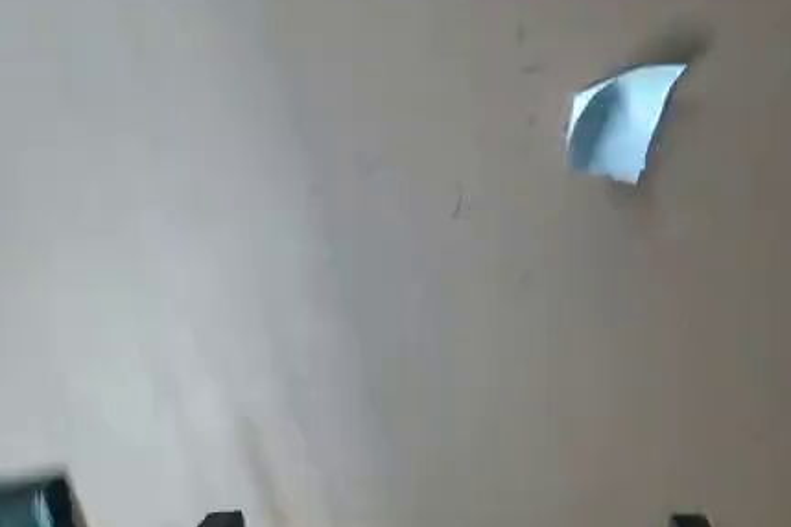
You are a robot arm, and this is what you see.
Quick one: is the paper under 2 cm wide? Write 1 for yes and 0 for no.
0
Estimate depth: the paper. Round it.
38 cm
